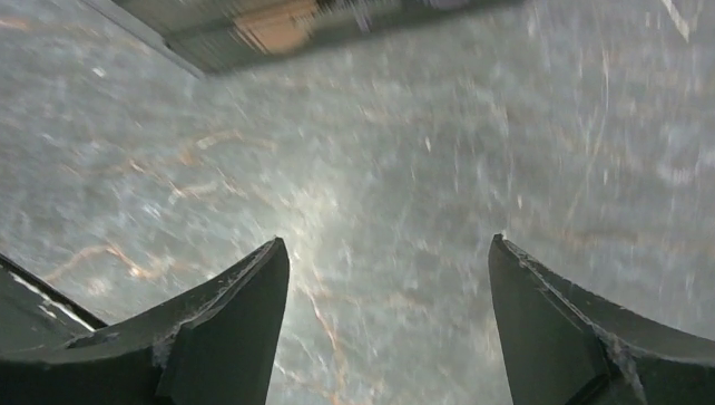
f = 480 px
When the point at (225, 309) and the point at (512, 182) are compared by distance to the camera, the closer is the point at (225, 309).
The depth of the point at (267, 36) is 326 millimetres.
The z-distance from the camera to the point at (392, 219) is 330 millimetres.
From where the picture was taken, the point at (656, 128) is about 299 millimetres away.
